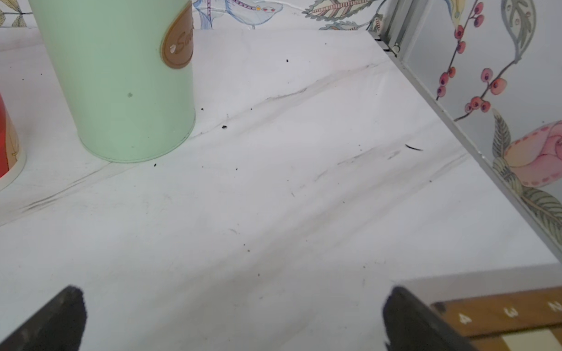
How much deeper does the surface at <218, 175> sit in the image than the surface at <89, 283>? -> roughly 2.6 inches
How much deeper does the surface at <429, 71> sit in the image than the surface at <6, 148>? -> roughly 10.3 inches
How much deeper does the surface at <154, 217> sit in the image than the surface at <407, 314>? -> roughly 4.4 inches
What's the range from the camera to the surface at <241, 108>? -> roughly 11.7 inches
